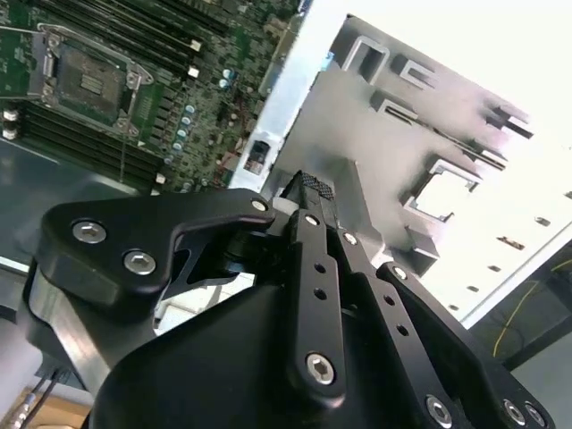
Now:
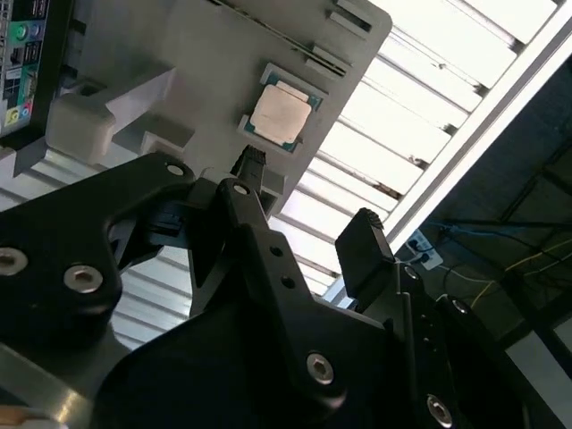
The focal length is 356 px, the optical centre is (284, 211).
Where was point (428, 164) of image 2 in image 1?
[549, 222]
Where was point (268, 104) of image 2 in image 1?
[433, 188]
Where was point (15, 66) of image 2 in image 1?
hidden
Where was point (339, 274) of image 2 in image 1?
[459, 307]
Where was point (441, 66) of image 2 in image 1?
out of view
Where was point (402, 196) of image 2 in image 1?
[524, 247]
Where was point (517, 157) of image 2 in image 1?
hidden
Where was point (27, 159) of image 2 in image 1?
hidden
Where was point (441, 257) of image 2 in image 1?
hidden
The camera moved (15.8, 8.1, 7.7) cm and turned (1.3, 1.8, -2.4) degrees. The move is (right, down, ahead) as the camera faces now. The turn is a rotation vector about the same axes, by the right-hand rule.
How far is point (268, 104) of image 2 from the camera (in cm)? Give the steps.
Match in image 1: (433, 188)
Lens distortion: small
Without the rotation = (433, 188) rotated by (-1.3, -1.8, 2.4) degrees = (421, 202)
Disparity in x = 421 - 268 = 153 px
Pixels from centre = 421 - 284 = 137 px
Depth = (focal length × move right - pixels from centre × move ahead) / disparity = (356 × 15.8 - 137 × 7.7) / 153 = (5624.8 - 1054.9) / 153 = 4569.9 / 153 = 29.9 cm
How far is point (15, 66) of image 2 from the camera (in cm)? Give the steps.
Match in image 1: hidden, so can't triangulate
Estimated depth ≈ 26.3 cm
